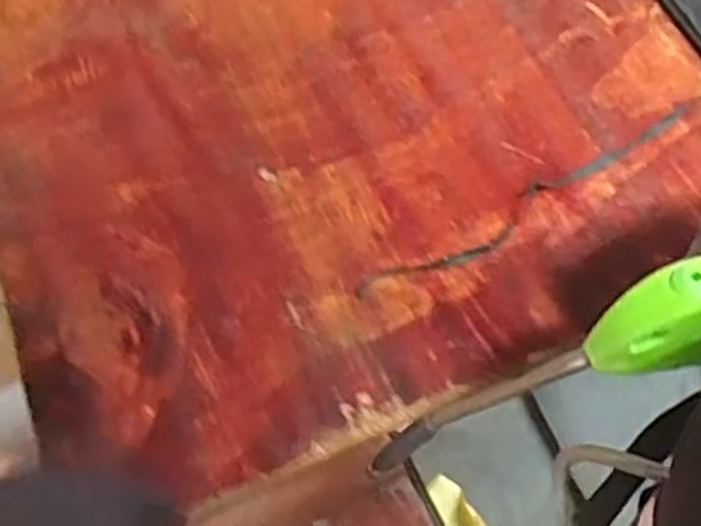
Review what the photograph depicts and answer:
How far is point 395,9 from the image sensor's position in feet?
1.643

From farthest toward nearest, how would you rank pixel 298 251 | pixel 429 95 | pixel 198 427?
pixel 429 95 > pixel 298 251 > pixel 198 427

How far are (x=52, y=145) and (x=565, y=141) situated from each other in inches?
10.98

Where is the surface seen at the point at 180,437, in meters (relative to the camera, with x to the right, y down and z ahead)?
(-0.077, 0.079, 0.385)

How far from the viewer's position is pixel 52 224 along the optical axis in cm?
44.3

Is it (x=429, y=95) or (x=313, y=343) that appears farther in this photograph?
(x=429, y=95)

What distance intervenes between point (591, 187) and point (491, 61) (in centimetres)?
9.8

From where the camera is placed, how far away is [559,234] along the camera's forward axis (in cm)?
41.7

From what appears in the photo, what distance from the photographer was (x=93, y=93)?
0.485 m

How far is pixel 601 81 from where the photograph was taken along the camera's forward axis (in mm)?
459

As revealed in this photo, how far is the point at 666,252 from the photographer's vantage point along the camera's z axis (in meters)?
0.406

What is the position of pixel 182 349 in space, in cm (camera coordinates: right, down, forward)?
(-8.0, 4.1, 40.6)

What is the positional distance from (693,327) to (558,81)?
0.697ft

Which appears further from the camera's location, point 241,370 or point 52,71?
point 52,71

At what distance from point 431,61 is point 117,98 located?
179mm

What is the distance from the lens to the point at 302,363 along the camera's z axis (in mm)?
398

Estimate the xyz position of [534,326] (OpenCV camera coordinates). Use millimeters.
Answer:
(87, 30, 394)

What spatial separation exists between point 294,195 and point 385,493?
0.241 metres

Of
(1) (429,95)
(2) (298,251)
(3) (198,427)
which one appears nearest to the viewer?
(3) (198,427)

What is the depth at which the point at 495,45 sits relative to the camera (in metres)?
0.479

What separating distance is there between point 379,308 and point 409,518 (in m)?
0.223

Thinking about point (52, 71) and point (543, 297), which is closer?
point (543, 297)

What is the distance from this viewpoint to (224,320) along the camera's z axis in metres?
0.411
